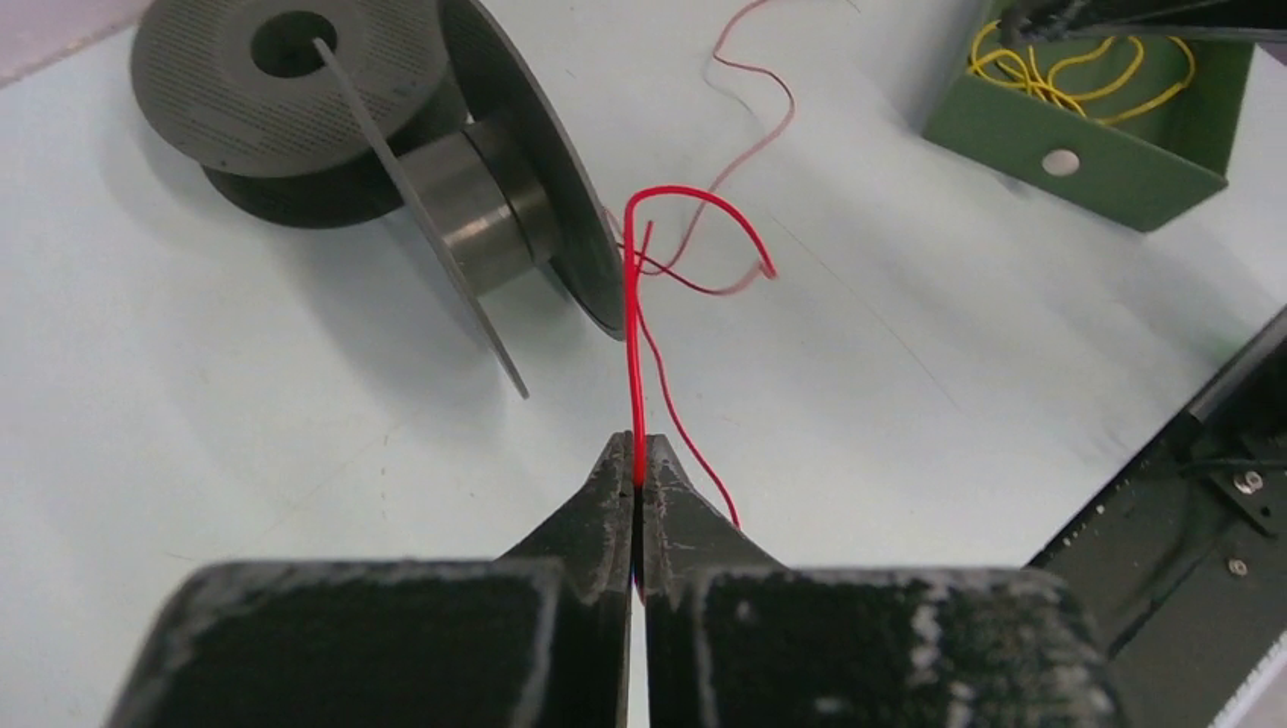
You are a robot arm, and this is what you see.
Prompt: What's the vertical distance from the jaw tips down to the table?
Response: 10 inches

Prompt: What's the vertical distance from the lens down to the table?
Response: 16 inches

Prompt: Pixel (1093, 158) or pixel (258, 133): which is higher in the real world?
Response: Pixel (258, 133)

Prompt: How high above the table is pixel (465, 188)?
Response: 5 inches

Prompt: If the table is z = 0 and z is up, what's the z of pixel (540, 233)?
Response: 4 inches

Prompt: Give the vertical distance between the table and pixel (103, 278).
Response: 0 inches

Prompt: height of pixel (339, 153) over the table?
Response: 3 inches

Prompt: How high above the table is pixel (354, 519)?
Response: 0 inches

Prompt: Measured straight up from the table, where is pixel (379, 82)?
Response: 3 inches

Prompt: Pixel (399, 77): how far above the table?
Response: 3 inches

